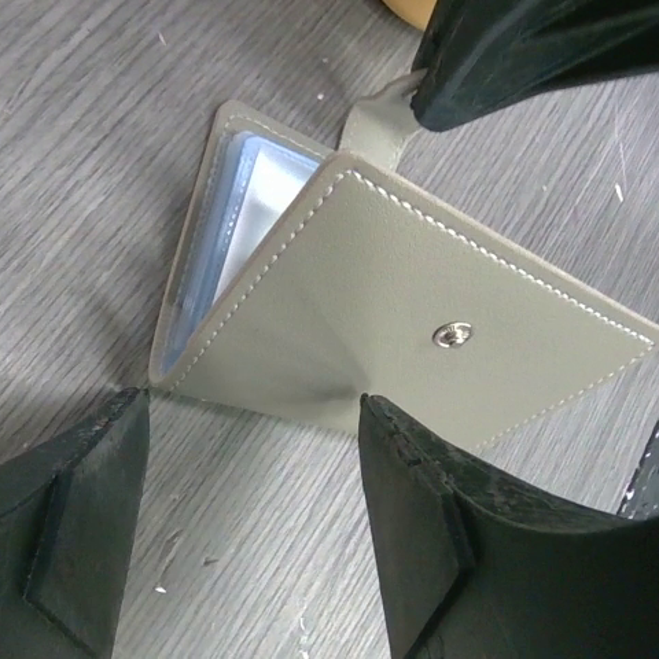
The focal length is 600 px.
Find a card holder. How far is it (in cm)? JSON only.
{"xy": [380, 301], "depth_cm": 12.6}
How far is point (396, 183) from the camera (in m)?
0.103
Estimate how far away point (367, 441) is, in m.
0.134
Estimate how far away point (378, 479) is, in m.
0.122
